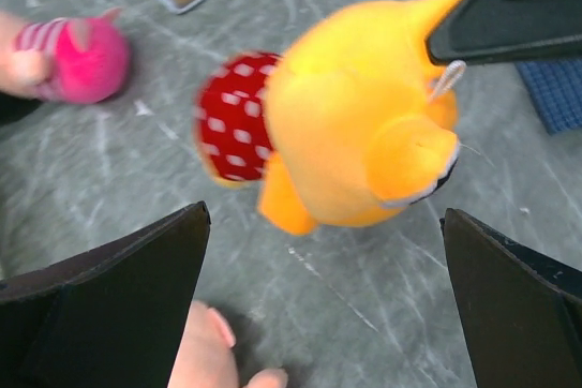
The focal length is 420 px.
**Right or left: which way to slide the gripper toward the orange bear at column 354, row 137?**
From the hand's current position, the orange bear at column 354, row 137 is to the right.

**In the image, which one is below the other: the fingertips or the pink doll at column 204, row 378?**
In the image, the pink doll at column 204, row 378 is below the fingertips.

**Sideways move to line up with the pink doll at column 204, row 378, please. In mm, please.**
The side offset from the fingertips to the pink doll at column 204, row 378 works out to 81 millimetres left.

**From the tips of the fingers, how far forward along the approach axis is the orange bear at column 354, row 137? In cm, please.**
Looking down the gripper's axis, the fingertips are behind the orange bear at column 354, row 137 by 3.6 centimetres.

